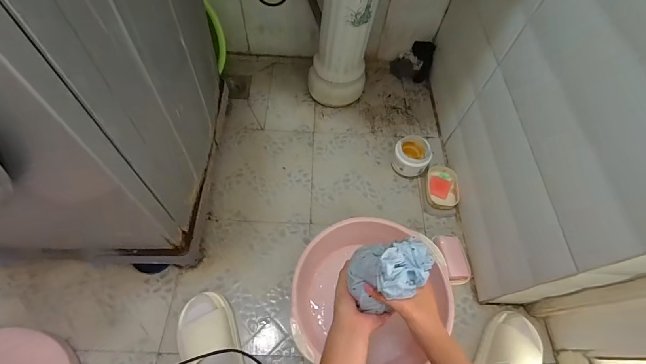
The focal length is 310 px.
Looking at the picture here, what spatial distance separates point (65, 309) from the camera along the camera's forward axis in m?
0.649

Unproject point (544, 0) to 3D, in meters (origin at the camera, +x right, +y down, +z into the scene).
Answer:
(0.404, -0.330, 0.568)

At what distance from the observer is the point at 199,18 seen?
66.5 centimetres

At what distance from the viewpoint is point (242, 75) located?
1.059 meters

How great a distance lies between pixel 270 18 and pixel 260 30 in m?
0.057

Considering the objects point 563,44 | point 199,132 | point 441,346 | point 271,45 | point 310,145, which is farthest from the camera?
point 271,45

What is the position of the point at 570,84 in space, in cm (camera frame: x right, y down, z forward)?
(39.5, -15.5, 49.7)

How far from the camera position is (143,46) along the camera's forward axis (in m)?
0.431

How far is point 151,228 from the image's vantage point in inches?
21.80

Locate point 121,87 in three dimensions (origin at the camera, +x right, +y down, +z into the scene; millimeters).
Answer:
(-251, -118, 381)

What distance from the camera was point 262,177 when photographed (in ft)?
2.829

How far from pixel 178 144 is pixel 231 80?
547 millimetres

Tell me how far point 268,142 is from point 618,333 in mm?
890

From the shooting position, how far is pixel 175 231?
0.608 metres

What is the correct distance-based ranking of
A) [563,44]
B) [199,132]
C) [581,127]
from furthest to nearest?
[199,132] → [563,44] → [581,127]

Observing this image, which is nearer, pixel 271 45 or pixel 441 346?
pixel 441 346

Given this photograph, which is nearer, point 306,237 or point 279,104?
point 306,237

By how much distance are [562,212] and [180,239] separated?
70.5cm

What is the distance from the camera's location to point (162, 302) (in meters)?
0.682

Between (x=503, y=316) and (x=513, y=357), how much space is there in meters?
0.086

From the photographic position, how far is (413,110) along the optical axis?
1037mm

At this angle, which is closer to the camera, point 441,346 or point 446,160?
point 441,346

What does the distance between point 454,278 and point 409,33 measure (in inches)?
31.09
